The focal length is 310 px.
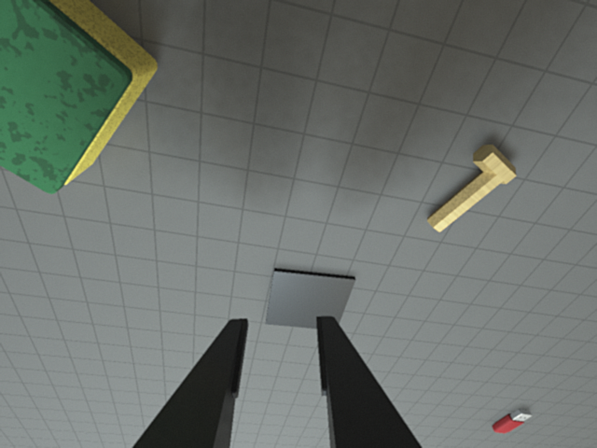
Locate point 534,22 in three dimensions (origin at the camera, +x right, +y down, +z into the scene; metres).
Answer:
(0.084, -0.072, 0.109)

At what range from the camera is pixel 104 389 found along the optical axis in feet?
0.810

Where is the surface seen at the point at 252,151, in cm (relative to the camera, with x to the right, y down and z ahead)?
(-2.0, -3.2, 13.4)

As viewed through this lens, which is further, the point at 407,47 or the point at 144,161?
the point at 144,161

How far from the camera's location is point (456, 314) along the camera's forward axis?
0.660 feet

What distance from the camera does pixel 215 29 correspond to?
108 mm

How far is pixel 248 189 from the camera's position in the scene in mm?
145

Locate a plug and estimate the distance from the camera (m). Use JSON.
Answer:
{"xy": [511, 421], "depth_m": 0.281}

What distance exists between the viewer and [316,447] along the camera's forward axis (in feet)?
1.061

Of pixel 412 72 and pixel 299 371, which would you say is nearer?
pixel 412 72

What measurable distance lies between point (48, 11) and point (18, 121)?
3.7 centimetres

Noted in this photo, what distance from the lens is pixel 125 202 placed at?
0.484 feet

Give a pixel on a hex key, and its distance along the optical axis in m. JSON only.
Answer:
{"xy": [476, 187], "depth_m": 0.139}

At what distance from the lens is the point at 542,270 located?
0.180m

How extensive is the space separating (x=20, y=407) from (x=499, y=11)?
16.28 inches

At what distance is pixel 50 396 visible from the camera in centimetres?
25.1

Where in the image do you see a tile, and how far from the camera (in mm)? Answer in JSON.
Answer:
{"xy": [307, 297], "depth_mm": 184}

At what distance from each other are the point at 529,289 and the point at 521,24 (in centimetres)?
15.1

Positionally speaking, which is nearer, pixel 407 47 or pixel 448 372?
pixel 407 47

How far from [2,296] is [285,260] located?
0.172 m
